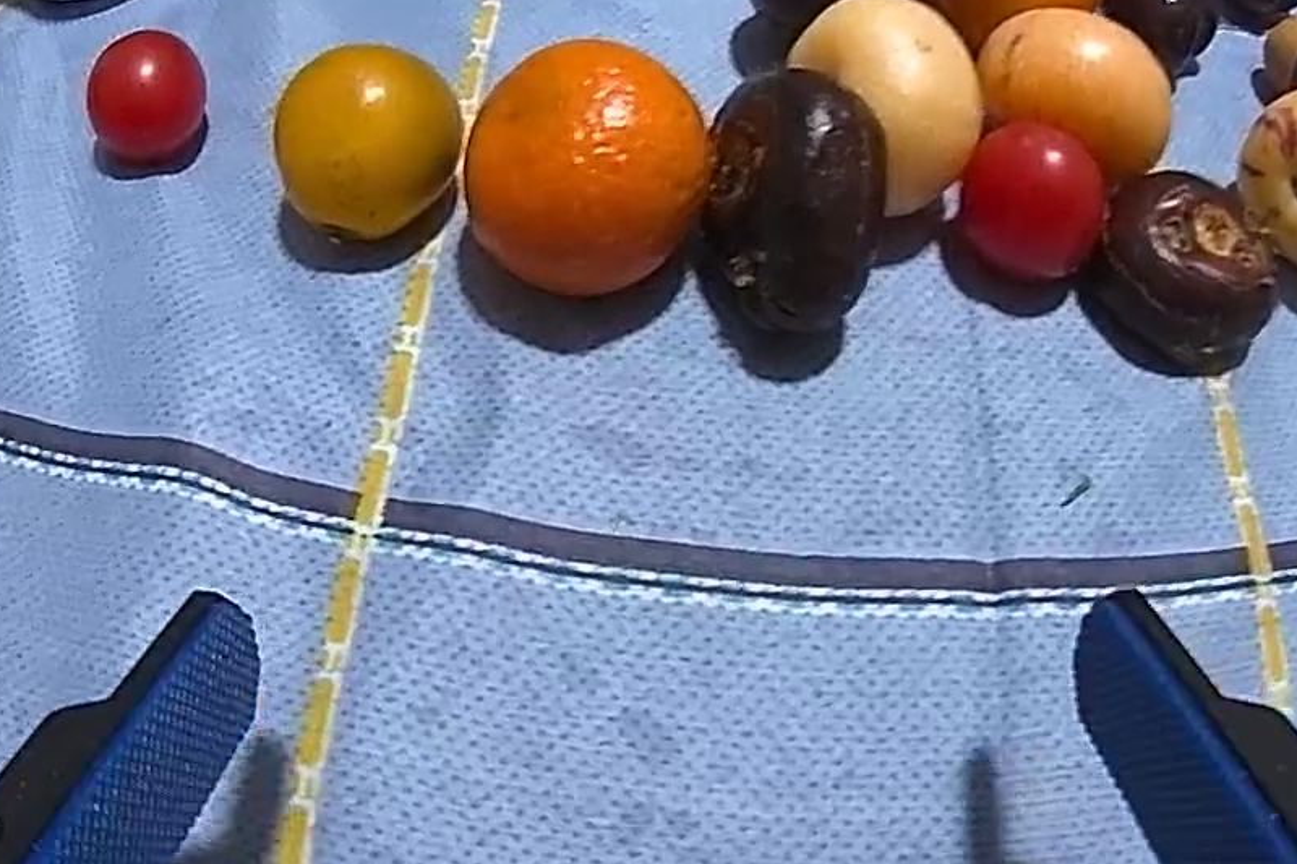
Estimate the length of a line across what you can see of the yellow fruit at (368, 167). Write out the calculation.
True span ≈ 3.7 cm
Opposite edges: (368, 44), (368, 239)
Span in the image = 239 − 44 = 195 px
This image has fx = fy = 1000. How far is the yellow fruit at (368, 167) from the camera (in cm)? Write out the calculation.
Distance = focal length × true span / span in the image = 1000 × 3.7 / 195 = 19.0 cm
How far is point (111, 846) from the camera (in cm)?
7.0
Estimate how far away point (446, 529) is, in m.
0.16
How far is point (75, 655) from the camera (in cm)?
14.0
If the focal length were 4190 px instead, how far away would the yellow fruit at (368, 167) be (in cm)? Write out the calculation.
Distance = focal length × true span / span in the image = 4190 × 3.7 / 195 = 79.5 cm
